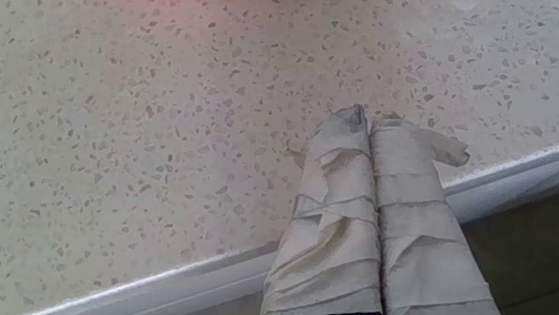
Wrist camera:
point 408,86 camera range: 25.1 cm
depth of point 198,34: 26.9 cm
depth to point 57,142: 25.5 cm
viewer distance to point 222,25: 27.0 cm
